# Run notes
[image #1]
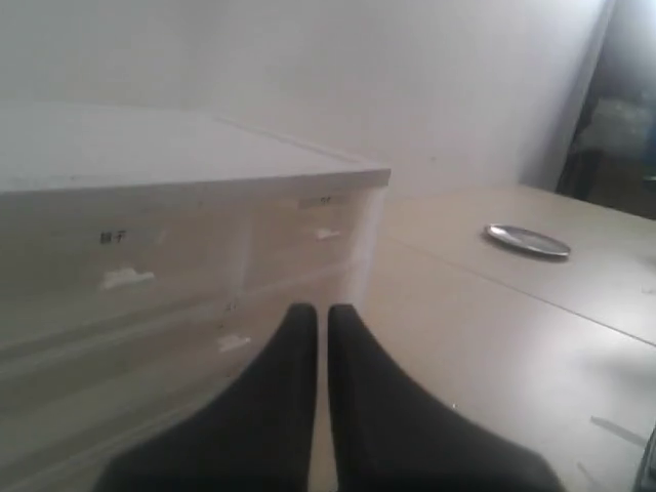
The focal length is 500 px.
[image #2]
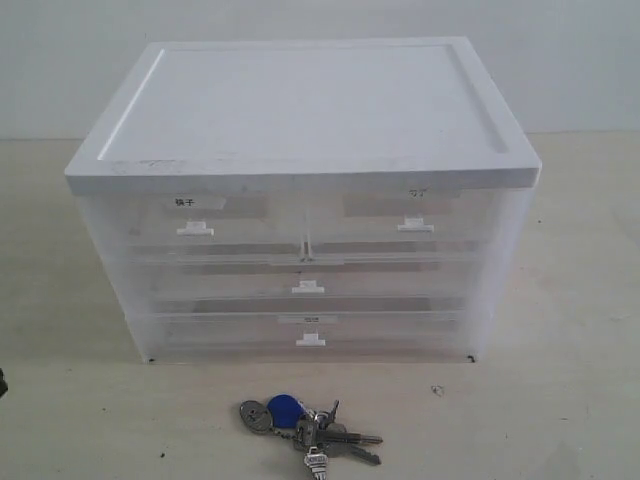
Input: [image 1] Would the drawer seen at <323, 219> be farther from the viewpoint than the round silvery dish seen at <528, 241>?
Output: no
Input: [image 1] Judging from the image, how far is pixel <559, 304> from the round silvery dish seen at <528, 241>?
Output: ~33.7 cm
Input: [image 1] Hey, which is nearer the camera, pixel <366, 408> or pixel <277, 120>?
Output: pixel <366, 408>
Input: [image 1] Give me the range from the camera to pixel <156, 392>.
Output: ~30.0 cm
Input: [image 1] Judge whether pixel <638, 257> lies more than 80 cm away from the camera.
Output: yes
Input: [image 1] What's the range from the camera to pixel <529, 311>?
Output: ~78.4 cm
